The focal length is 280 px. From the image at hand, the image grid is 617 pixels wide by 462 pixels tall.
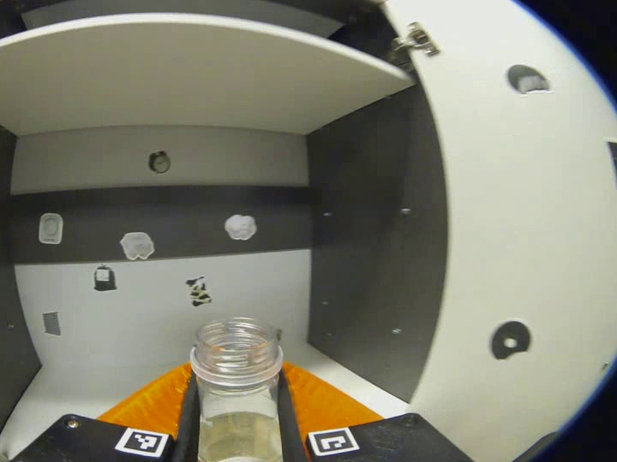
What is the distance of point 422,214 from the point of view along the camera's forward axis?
10.65 inches

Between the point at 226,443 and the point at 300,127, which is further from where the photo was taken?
the point at 300,127

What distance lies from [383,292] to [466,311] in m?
0.123

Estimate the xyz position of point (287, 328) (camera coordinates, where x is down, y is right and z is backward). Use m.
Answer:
(0.188, -0.029, -0.441)

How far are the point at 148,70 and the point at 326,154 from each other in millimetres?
284

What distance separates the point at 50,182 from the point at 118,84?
0.197 m

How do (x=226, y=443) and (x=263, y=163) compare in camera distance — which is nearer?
(x=226, y=443)

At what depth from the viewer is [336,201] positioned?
39.8 cm

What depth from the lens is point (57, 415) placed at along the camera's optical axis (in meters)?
0.144

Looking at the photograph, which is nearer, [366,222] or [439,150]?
[439,150]

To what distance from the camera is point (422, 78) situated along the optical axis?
23.6cm

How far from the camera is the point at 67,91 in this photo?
0.549 feet

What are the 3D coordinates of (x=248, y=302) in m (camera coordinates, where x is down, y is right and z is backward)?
(0.126, -0.090, -0.402)

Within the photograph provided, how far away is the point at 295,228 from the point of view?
1.434ft

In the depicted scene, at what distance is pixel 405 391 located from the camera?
25.9 centimetres

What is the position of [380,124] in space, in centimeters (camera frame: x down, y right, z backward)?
(-14.7, 9.6, -31.0)

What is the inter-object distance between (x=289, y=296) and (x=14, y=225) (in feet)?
1.486

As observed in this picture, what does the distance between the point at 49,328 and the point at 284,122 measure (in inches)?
20.21

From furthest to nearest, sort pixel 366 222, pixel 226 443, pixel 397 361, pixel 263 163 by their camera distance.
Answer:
1. pixel 263 163
2. pixel 366 222
3. pixel 397 361
4. pixel 226 443

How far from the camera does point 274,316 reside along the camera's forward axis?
427 mm

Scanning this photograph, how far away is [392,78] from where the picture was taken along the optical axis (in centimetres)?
24.9

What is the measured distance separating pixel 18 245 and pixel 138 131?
26.4 centimetres

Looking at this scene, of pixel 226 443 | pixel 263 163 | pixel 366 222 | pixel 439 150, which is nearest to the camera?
pixel 226 443
